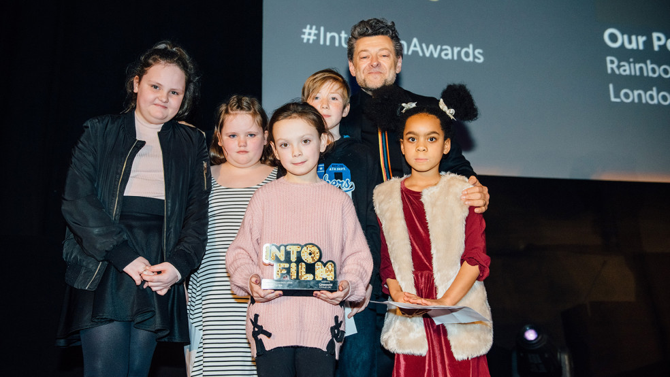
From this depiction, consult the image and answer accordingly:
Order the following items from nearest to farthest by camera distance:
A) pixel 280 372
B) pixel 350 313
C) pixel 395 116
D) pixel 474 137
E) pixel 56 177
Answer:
pixel 280 372
pixel 350 313
pixel 395 116
pixel 56 177
pixel 474 137

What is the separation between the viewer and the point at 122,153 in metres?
2.04

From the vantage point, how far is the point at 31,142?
300 cm

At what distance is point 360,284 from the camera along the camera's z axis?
1.72 meters

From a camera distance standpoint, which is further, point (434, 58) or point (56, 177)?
point (434, 58)

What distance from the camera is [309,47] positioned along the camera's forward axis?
353cm

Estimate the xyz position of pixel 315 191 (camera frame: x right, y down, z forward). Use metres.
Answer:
(-0.07, 0.01, 1.83)

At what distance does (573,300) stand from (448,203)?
2.28m

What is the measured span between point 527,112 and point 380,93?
1.85 metres

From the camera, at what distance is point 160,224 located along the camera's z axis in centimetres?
204

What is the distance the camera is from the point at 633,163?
3.96m

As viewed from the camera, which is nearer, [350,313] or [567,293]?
[350,313]

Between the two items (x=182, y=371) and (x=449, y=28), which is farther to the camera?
(x=449, y=28)

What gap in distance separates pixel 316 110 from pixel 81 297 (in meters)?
1.09

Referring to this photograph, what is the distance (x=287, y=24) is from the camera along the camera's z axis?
3.52 meters

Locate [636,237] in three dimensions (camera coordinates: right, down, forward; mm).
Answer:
(2315, 373, 3963)

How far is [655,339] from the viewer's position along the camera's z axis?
3.85m

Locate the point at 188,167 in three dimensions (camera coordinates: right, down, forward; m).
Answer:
(-0.62, -0.09, 2.17)

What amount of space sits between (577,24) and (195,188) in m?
3.36

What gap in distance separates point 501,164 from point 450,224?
1.85 m

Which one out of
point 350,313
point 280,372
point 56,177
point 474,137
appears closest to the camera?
point 280,372

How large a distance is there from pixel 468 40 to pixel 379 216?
2230mm

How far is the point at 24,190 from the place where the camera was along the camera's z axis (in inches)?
116
